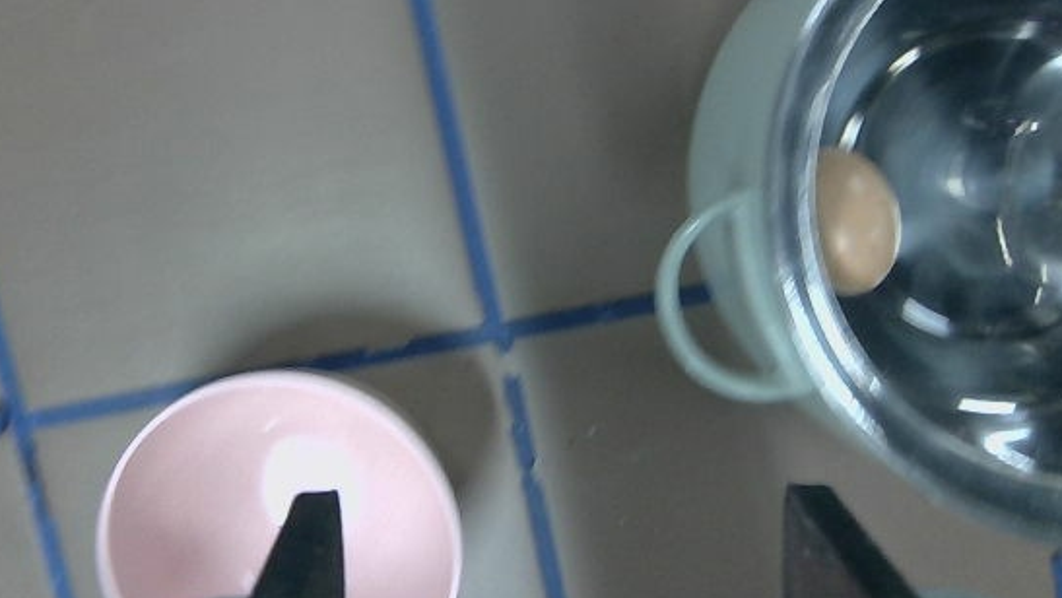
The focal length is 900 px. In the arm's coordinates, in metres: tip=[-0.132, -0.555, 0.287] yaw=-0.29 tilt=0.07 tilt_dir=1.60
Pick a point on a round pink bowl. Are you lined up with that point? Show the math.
Round pink bowl: pixel (200, 492)
Where the gripper would land: (531, 294)
Offset right in the image ≈ -0.151 m
Offset up in the image ≈ -0.081 m
Image right, in the arm's axes = (cos(yaw), sin(yaw)) = (cos(-0.29), sin(-0.29)) = (0.958, -0.286)
Image up, in the arm's axes = (-sin(yaw), cos(yaw)) = (0.286, 0.958)
Move = offset right · image right + offset up · image up = -0.151 · (0.958, -0.286) + (-0.081) · (0.286, 0.958) = (-0.168, -0.034) m
Target = tip + move = (-0.132, -0.555) + (-0.168, -0.034) = (-0.300, -0.589) m
Distance to move = √((-0.168)² + (-0.034)²) = 0.171 m
Lined up (within 0.02 m)? 0.171 ≥ 0.02, so no
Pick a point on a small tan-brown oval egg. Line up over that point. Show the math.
Small tan-brown oval egg: pixel (857, 202)
Where the gripper would land: (531, 294)
Offset right in the image ≈ 0.126 m
Offset up in the image ≈ 0.048 m
Image right, in the arm's axes = (cos(yaw), sin(yaw)) = (cos(-0.29), sin(-0.29)) = (0.958, -0.286)
Image up, in the arm's axes = (-sin(yaw), cos(yaw)) = (0.286, 0.958)
Move = offset right · image right + offset up · image up = 0.126 · (0.958, -0.286) + 0.048 · (0.286, 0.958) = (0.134, 0.010) m
Target = tip + move = (-0.132, -0.555) + (0.134, 0.010) = (0.002, -0.545) m
Distance to move = √(0.134² + 0.010²) = 0.134 m
Lined up already (within 0.02 m)? 0.134 ≥ 0.02, so no
